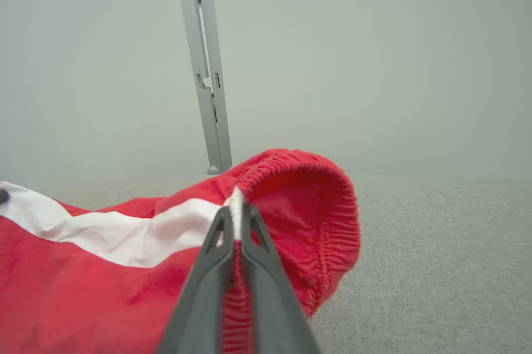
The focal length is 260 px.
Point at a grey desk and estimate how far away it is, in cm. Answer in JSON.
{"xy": [448, 279], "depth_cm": 23.3}
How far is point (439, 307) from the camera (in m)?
0.212
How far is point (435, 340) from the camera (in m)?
0.191
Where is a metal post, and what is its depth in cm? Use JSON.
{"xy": [209, 108], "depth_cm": 71.6}
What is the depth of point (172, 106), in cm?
73.7
